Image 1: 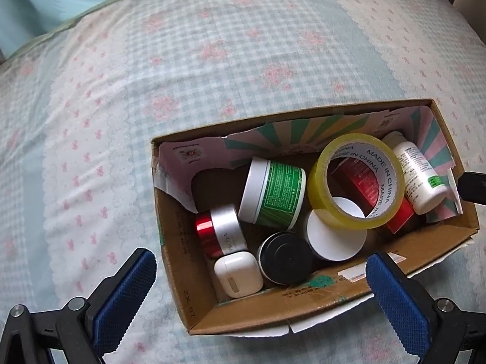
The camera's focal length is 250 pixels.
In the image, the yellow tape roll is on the right.
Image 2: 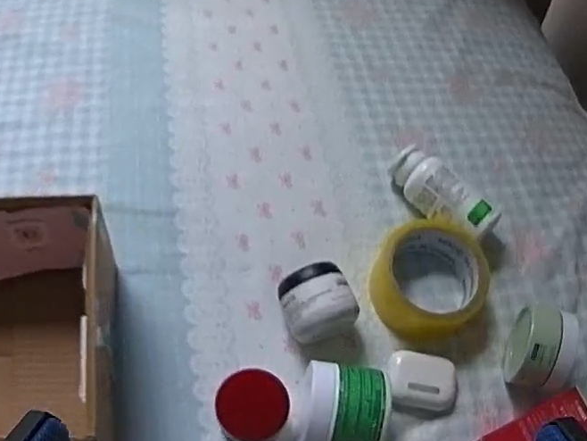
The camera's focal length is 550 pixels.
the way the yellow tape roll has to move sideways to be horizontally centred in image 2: left.
